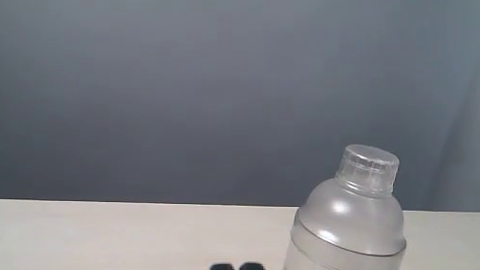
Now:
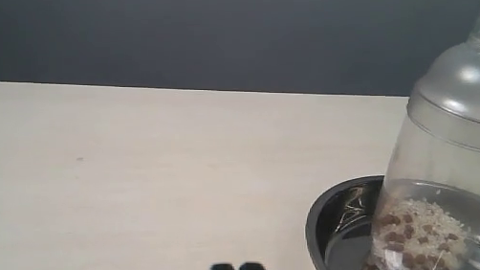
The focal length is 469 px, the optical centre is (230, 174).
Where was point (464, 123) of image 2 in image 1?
[337, 250]
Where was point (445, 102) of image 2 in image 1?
[320, 232]
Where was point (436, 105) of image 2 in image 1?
[313, 234]
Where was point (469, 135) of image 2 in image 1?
[343, 261]
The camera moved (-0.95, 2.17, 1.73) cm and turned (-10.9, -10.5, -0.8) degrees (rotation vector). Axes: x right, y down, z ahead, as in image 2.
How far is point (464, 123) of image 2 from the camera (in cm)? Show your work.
Match in image 1: (337, 250)
Lens distortion: small
With the camera's turn undone = (337, 250) rotated by (10.9, 10.5, 0.8) degrees = (430, 164)
Parallax in y = 164 - 123 = 41 px
Pixels from centre = 164 - 174 = -10 px
Depth = (focal length * move down - pixels from centre * move ahead) / parallax = (469 * 2.17 - (-10) * 1.73) / 41 = (1017.73 - (-17.3)) / 41 = 1035.03 / 41 = 25.2 cm
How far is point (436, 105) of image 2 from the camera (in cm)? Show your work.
Match in image 1: (313, 234)
Lens distortion: small
With the camera's turn undone = (313, 234) rotated by (10.9, 10.5, 0.8) degrees = (405, 147)
Parallax in y = 147 - 105 = 42 px
Pixels from centre = 147 - 174 = -27 px
Depth = (focal length * move down - pixels from centre * move ahead) / parallax = (469 * 2.17 - (-27) * 1.73) / 42 = (1017.73 - (-46.71)) / 42 = 1064.44 / 42 = 25.3 cm
